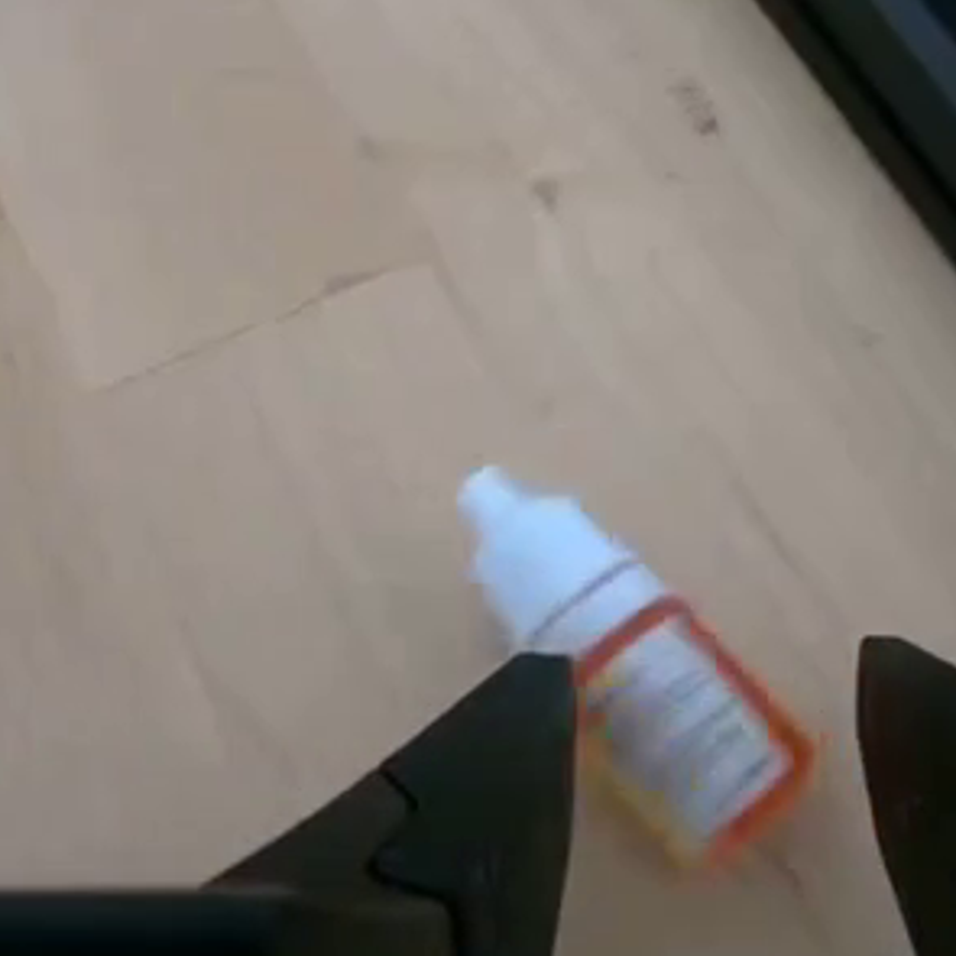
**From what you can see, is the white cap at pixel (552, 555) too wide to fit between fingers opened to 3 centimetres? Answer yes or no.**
No

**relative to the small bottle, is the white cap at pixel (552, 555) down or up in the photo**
Up

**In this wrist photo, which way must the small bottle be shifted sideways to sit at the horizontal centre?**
Left

